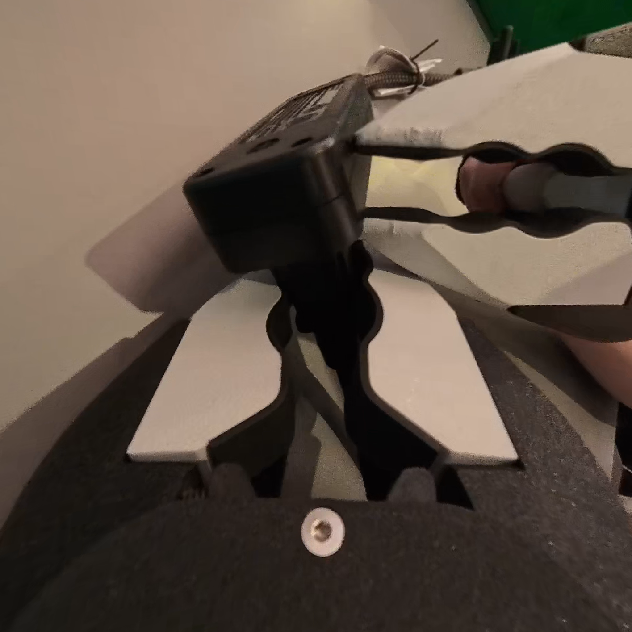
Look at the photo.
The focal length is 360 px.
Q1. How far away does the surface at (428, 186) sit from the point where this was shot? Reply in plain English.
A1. It's roughly 228 millimetres from the lens.

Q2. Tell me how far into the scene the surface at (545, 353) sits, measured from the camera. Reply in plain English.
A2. The camera is 278 millimetres from the surface at (545, 353).

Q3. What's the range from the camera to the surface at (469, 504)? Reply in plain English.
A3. 60 millimetres from the camera.

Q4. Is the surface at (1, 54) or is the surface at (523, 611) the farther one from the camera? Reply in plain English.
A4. The surface at (1, 54) sits farther back.

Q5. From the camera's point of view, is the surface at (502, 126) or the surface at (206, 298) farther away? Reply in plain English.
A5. The surface at (206, 298) is further.

